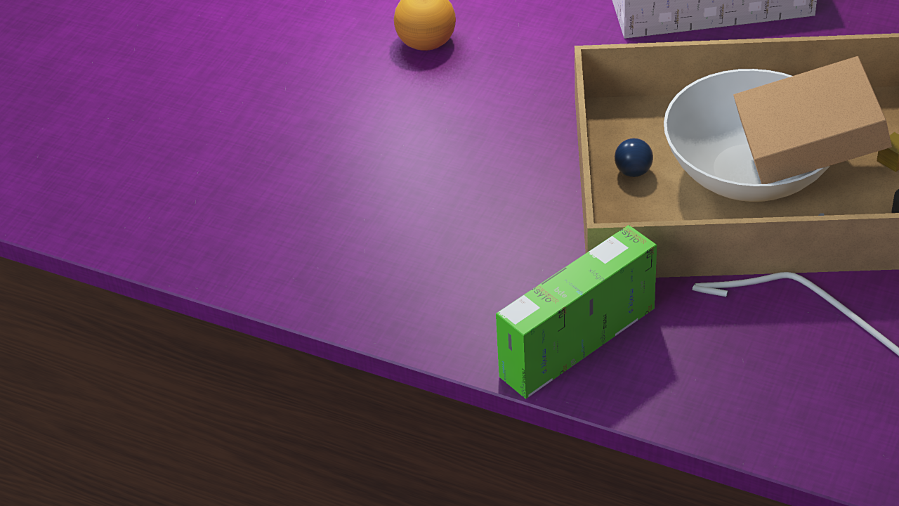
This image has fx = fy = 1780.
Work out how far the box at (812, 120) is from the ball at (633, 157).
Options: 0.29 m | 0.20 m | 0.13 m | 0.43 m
0.20 m
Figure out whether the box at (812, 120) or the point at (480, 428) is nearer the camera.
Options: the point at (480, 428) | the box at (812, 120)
the box at (812, 120)
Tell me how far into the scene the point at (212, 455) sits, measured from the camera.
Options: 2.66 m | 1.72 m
2.66 m
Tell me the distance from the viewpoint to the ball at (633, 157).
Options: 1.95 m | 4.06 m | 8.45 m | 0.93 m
1.95 m
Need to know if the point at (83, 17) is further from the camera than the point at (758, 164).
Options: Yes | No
Yes
